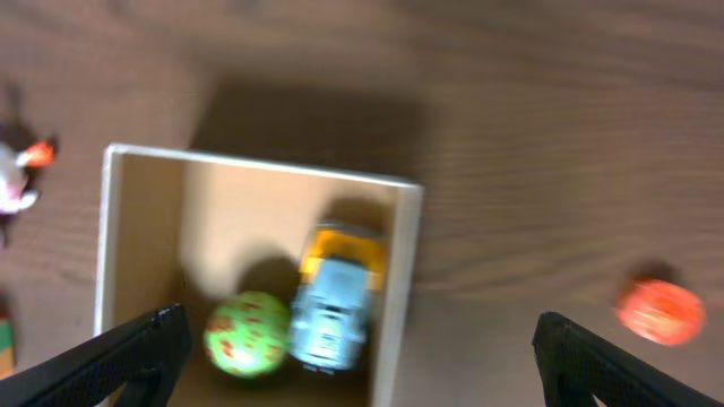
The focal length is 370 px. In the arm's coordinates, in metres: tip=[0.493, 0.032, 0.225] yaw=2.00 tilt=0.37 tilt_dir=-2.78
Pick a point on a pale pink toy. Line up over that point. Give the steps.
Pale pink toy: pixel (18, 198)
Spot straight below the gripper: (353, 231)
Error right in the picture ≈ -0.277 m
Error up in the picture ≈ 0.026 m
Picture right, in the arm's axes = (cos(yaw), sin(yaw)) = (cos(2.00), sin(2.00)) = (-0.416, 0.909)
Picture up, in the arm's axes = (-sin(yaw), cos(yaw)) = (-0.909, -0.416)
Move = error right * picture right + error up * picture up = -0.277 * (-0.416, 0.909) + 0.026 * (-0.909, -0.416) = (0.092, -0.263) m
Goal = tip + move = (0.493, 0.032) + (0.092, -0.263) = (0.585, -0.231) m
Distance to move = sqrt(0.092^2 + (-0.263)^2) = 0.279 m
Lined up to begin with (within 0.02 m)? 0.279 >= 0.02, so no
